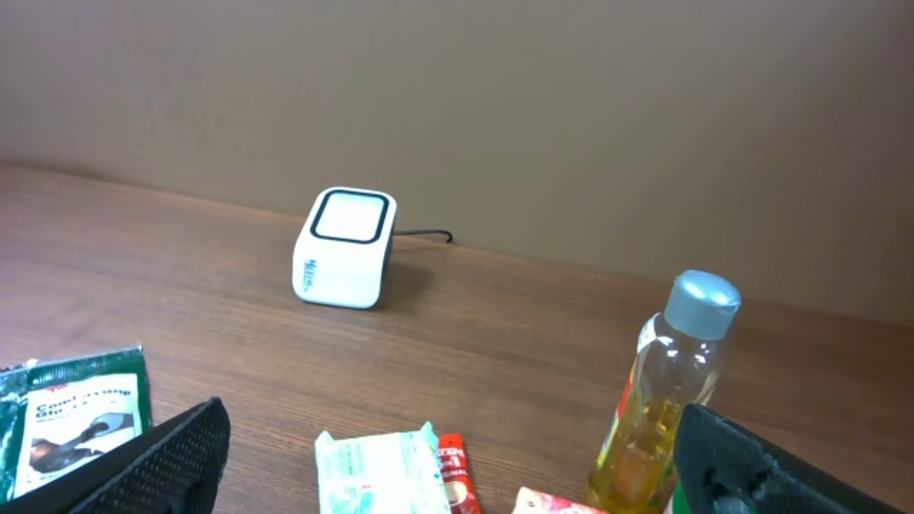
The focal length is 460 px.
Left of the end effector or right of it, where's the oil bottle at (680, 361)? Right!
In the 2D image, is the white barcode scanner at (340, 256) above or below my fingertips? The white barcode scanner at (340, 256) appears above the fingertips in the 2D image.
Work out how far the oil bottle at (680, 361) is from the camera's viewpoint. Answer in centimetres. Approximately 23.5 centimeters.
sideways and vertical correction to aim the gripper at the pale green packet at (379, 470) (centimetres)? I'd say 4.3 centimeters left and 15.1 centimeters down.
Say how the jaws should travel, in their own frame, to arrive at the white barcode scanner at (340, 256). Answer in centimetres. It's 11.2 centimeters left, 11.8 centimeters down and 34.0 centimeters forward.
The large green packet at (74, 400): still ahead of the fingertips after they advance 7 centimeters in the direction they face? yes
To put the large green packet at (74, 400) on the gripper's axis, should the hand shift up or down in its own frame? For pointing at the large green packet at (74, 400), the required vertical shift in the gripper's own frame is down.
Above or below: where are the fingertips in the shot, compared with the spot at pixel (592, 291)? The fingertips appear below the spot at pixel (592, 291) in the shot.
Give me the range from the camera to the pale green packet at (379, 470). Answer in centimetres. It's about 26.4 centimeters away.
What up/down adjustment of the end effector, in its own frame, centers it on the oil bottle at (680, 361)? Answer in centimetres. For the arm to point straight at the oil bottle at (680, 361), its up/down shift in the tool frame is 7.6 centimeters down.
